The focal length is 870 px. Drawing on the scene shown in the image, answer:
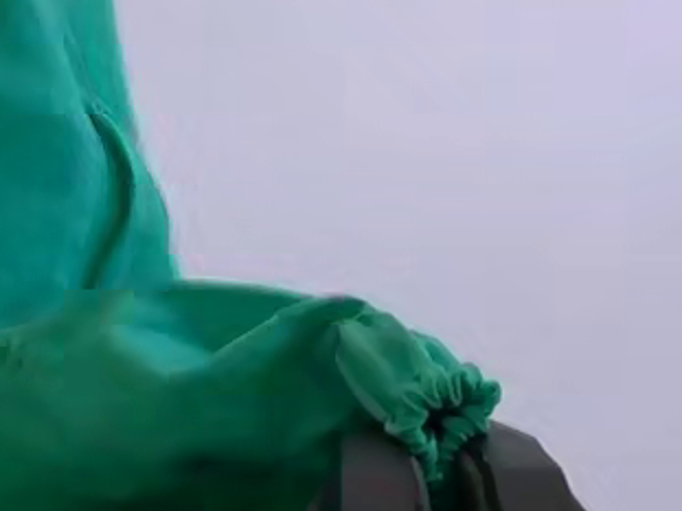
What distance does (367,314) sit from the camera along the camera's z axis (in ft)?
0.323

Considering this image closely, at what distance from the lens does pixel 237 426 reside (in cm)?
10.1

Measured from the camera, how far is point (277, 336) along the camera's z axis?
10.1 centimetres

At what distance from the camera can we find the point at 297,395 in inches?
3.92

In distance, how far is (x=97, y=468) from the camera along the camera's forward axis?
102mm

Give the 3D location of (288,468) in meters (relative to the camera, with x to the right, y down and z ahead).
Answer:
(-0.006, 0.025, 0.101)

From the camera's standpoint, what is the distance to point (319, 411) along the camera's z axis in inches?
3.88

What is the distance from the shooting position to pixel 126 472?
4.03 inches

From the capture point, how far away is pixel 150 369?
0.340ft

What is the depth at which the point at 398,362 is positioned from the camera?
0.301 feet

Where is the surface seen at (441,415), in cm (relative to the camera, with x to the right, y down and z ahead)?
(1.1, 1.7, 9.1)

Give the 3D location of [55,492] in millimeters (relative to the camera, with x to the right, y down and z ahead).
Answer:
(-36, 30, 105)
